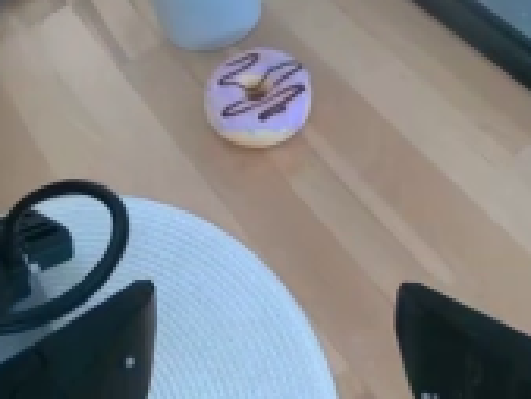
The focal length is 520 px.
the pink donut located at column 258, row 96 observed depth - 39.7 centimetres
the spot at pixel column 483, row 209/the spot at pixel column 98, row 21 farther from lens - The spot at pixel column 98, row 21
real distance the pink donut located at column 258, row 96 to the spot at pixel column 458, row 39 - 17.9 centimetres
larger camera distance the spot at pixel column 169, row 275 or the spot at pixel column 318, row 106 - The spot at pixel column 318, row 106
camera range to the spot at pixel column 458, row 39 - 44.4 centimetres
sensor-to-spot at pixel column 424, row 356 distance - 9.4 centimetres
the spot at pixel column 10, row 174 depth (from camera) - 42.0 centimetres
